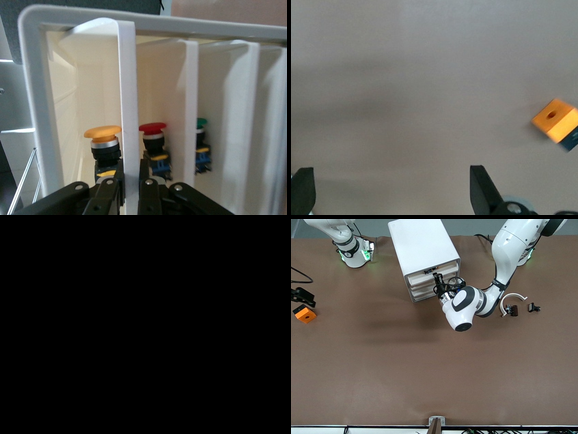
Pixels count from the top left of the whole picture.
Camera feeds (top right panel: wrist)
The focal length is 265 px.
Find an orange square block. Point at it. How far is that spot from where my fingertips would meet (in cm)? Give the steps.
Where the fingertips would meet: at (392, 171), depth ≈ 16.4 cm
Orange square block: at (559, 123), depth ≈ 52.5 cm
Forward = object depth − fingertip depth = 52.5 − 16.4 = 36.1 cm
Right of the fingertips ≈ 31.0 cm
Down from the fingertips ≈ 3.8 cm
Distance = √(forward² + right² + down²) = √(36.1² + 31.0² + 3.8²) = 47.7 cm
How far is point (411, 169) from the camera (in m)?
0.629
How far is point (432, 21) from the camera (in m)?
0.564
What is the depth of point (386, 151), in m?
0.622
